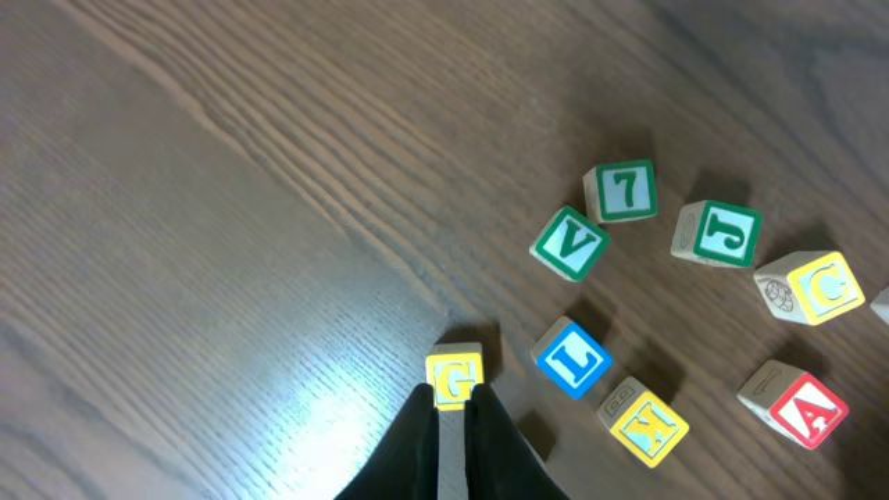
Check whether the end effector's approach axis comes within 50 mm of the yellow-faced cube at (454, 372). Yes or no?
no

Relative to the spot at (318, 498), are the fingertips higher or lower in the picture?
In the picture, the fingertips appear higher than the spot at (318, 498).

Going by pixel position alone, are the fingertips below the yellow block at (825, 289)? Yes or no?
Yes.

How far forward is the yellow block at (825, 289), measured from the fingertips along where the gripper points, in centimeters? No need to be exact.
13 cm from the fingertips.

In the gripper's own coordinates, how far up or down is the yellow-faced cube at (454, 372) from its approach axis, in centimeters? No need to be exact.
It's 9 cm down in the gripper's frame.

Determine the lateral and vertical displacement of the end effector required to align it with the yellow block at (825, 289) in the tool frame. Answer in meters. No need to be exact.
Go 0.19 m to the right and 0.05 m down.

